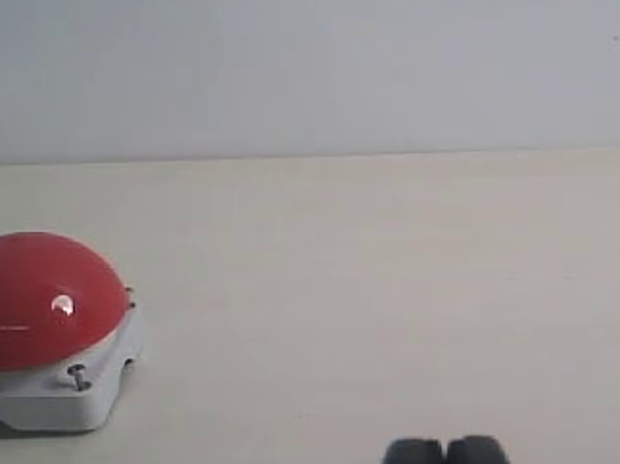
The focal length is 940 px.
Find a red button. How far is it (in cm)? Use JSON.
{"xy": [25, 300], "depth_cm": 38.8}
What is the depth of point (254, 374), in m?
0.453
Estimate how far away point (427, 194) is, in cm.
62.3
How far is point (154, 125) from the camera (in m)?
0.677
